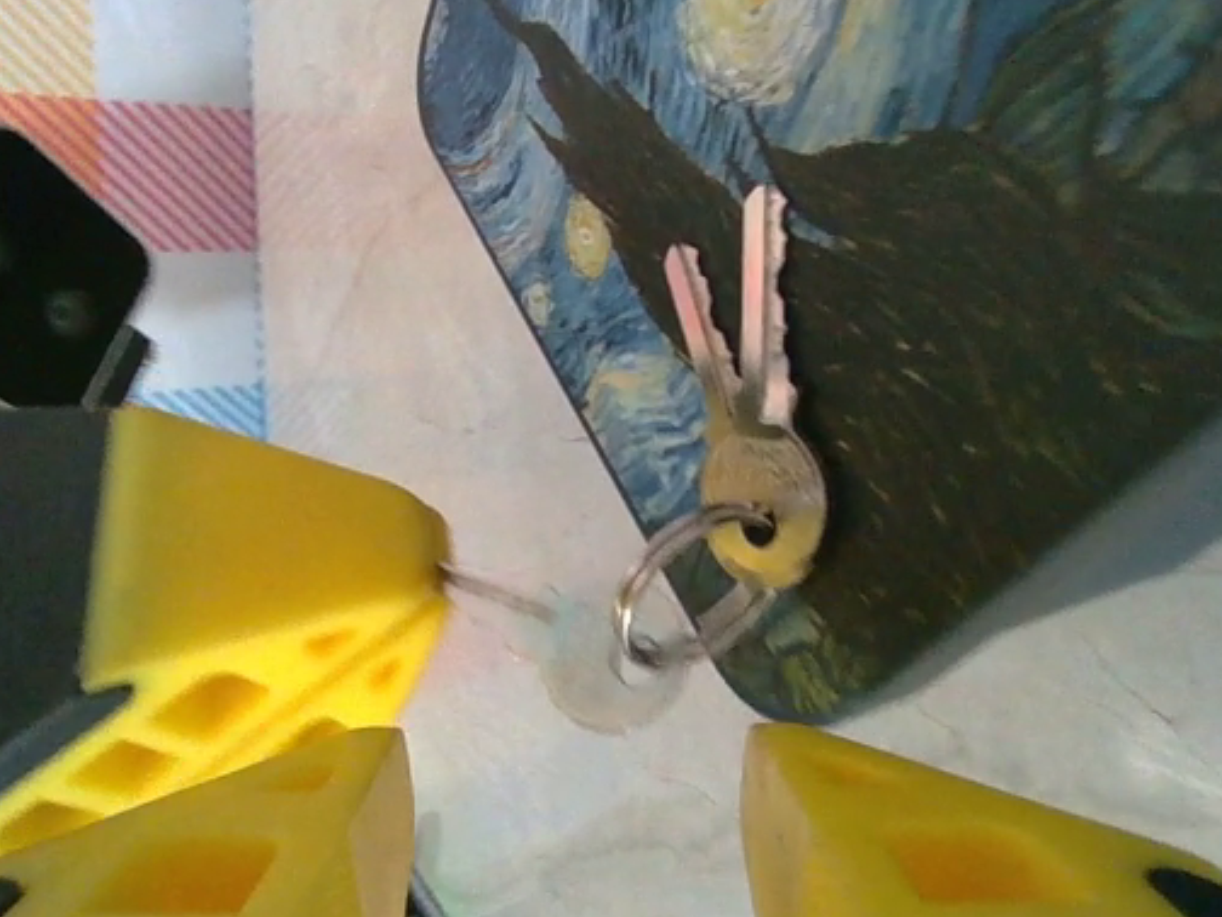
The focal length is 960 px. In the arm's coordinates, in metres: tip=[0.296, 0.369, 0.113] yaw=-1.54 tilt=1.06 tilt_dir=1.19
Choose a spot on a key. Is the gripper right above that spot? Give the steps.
Key: at (760, 466)
Spot straight below the gripper: (1131, 605)
Error right in the image ~ 0.002 m
Error up in the image ~ 0.029 m
Image right, in the arm's axes = (cos(yaw), sin(yaw)) = (cos(-1.54), sin(-1.54)) = (0.031, -1.000)
Image up, in the arm's axes = (-sin(yaw), cos(yaw)) = (1.000, 0.031)
Move = error right * image right + error up * image up = 0.002 * (0.031, -1.000) + 0.029 * (1.000, 0.031) = (0.029, -0.001) m
New position = tip + move = (0.296, 0.369) + (0.029, -0.001) = (0.325, 0.368) m
Length of the move = sqrt(0.029**2 + (-0.001)**2) = 0.029 m
Lined up (within 0.02 m)? 0.029 >= 0.02, so no
